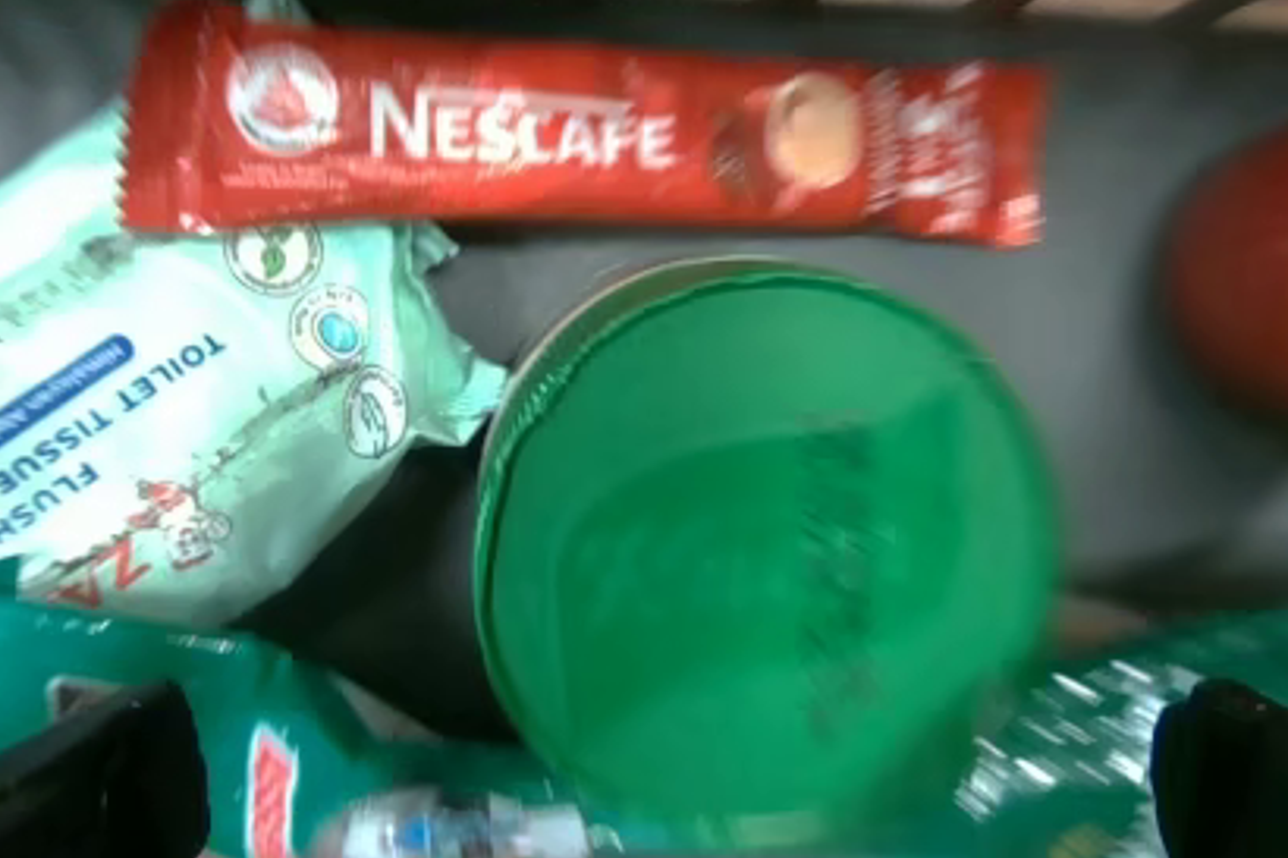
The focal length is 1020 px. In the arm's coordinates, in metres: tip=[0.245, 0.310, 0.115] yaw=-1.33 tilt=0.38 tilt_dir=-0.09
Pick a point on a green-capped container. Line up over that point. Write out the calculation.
Green-capped container: at (768, 517)
Going straight down, the gripper lands at: (669, 666)
Offset right in the image ≈ 0.011 m
Offset up in the image ≈ 0.016 m
Image right, in the arm's axes = (cos(yaw), sin(yaw)) = (cos(-1.33), sin(-1.33)) = (0.238, -0.971)
Image up, in the arm's axes = (-sin(yaw), cos(yaw)) = (0.971, 0.238)
Move = offset right * image right + offset up * image up = 0.011 * (0.238, -0.971) + 0.016 * (0.971, 0.238) = (0.018, -0.007) m
Target = tip + move = (0.245, 0.310) + (0.018, -0.007) = (0.263, 0.303) m
Distance to move = sqrt(0.018^2 + (-0.007)^2) = 0.019 m
Lined up before moving (within 0.02 m)? 0.019 < 0.02, so yes
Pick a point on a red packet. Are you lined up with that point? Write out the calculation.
Red packet: at (300, 124)
Going straight down, the gripper lands at: (669, 666)
Offset right in the image ≈ -0.049 m
Offset up in the image ≈ 0.062 m
Image right, in the arm's axes = (cos(yaw), sin(yaw)) = (cos(-1.33), sin(-1.33)) = (0.238, -0.971)
Image up, in the arm's axes = (-sin(yaw), cos(yaw)) = (0.971, 0.238)
Move = offset right * image right + offset up * image up = -0.049 * (0.238, -0.971) + 0.062 * (0.971, 0.238) = (0.049, 0.062) m
Target = tip + move = (0.245, 0.310) + (0.049, 0.062) = (0.294, 0.372) m
Distance to move = sqrt(0.049^2 + 0.062^2) = 0.079 m
Lined up (within 0.02 m)? 0.079 >= 0.02, so no
